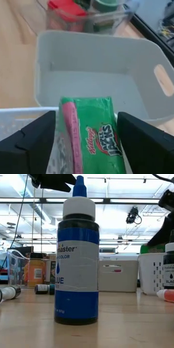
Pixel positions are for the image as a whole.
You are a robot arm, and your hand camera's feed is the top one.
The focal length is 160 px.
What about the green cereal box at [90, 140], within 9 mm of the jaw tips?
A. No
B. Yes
A.

